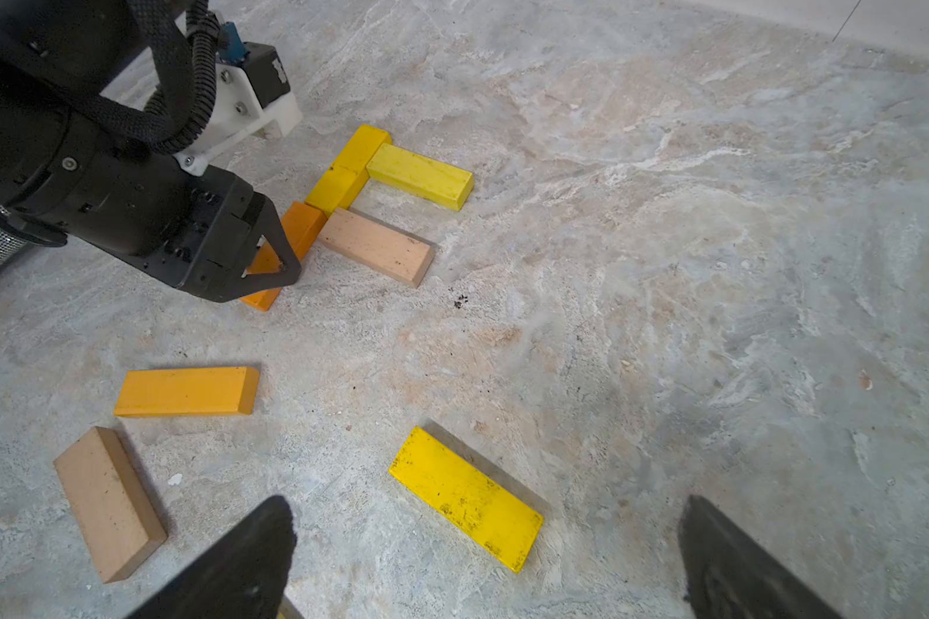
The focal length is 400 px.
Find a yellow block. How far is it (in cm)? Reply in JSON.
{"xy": [447, 482], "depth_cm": 23.5}
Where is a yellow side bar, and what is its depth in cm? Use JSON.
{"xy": [415, 174], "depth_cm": 33.7}
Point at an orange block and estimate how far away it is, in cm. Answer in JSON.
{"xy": [302, 223], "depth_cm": 32.8}
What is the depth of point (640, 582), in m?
0.217
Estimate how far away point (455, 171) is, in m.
0.333
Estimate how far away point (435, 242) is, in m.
0.323
